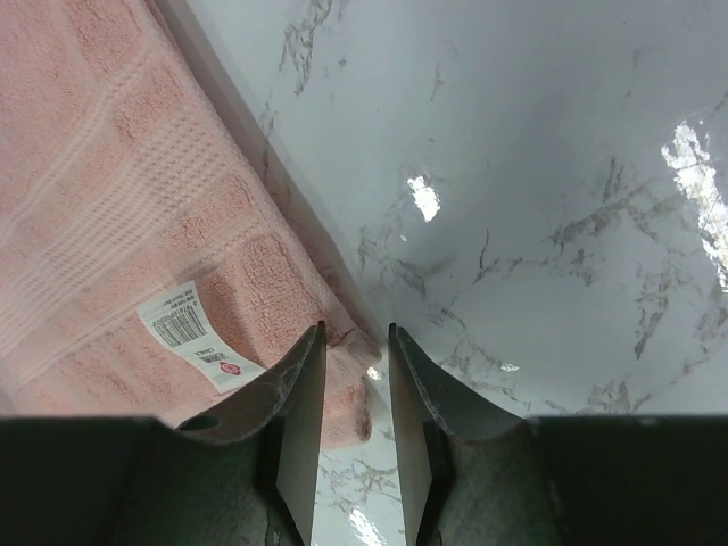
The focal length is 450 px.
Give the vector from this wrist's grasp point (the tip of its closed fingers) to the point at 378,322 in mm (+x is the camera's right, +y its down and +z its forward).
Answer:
(7, -4, 4)

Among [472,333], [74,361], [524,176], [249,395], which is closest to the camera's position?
[249,395]

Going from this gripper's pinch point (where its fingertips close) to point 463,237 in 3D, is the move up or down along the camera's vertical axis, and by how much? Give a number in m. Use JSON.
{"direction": "up", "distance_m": 0.031}

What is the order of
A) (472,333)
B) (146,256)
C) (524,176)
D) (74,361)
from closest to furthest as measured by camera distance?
1. (524,176)
2. (472,333)
3. (146,256)
4. (74,361)

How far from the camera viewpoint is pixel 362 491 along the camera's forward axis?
7.54 inches

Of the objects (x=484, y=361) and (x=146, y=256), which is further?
(x=146, y=256)

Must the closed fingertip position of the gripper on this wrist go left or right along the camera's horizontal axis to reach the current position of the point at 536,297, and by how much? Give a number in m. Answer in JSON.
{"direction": "right", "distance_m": 0.051}

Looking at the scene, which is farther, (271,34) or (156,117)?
(156,117)

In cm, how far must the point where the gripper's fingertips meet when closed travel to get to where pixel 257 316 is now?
4.1

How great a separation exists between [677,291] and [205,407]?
0.617 ft

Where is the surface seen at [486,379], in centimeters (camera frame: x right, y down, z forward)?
(4.0, 3.4, 14.3)

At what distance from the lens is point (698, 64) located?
0.09m

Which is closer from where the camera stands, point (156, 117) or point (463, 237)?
point (463, 237)

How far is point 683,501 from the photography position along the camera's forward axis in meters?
0.03

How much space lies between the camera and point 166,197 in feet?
0.54

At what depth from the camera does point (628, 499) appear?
0.099ft

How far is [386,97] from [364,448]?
0.13 m

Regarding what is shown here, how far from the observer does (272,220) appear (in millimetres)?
150

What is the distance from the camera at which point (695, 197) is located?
100mm

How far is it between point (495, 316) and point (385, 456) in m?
0.08

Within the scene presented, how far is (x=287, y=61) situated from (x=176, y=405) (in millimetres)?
166

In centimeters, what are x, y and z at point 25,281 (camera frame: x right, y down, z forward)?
(-17.5, 0.4, 22.8)

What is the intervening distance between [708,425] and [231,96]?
14.8 centimetres

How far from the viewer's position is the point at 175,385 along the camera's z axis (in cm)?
20.9

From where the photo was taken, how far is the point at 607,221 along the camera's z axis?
11.0 cm

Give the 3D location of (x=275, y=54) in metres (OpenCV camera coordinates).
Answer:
(-0.026, -0.066, 0.132)

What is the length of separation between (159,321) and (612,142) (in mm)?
162
